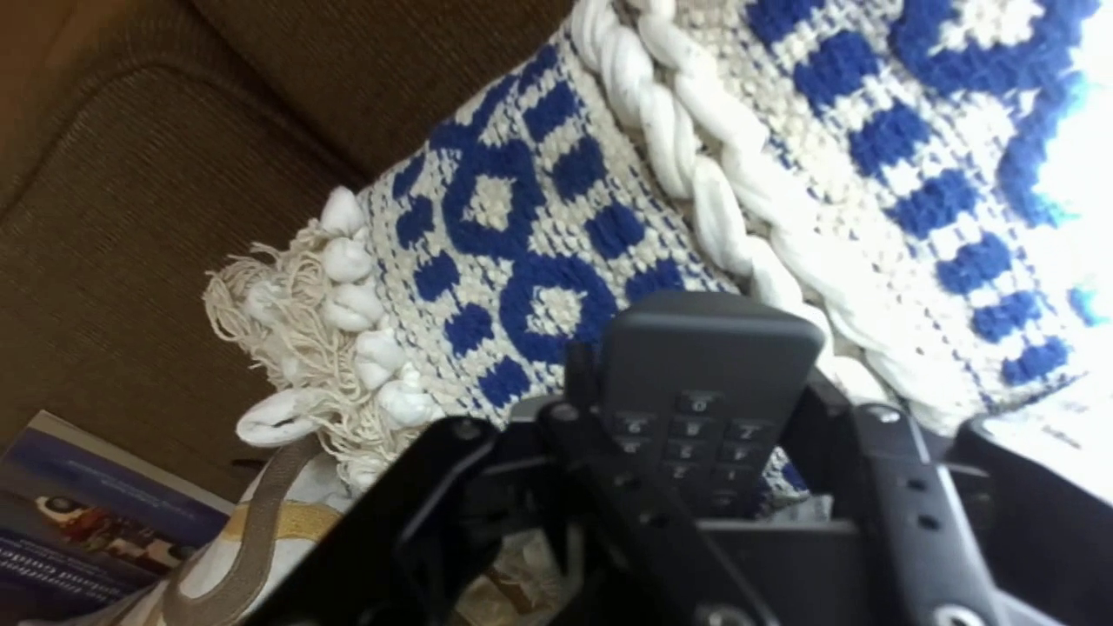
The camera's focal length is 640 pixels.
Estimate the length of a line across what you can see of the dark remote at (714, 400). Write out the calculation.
True size ≈ 4.6 cm
Endpoints: (602, 347), (781, 432)
Size in the image = √((781 - 602)² + (432 - 347)²) = 198 px
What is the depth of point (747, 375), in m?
0.136
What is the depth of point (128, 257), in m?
0.350
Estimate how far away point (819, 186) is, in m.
0.170
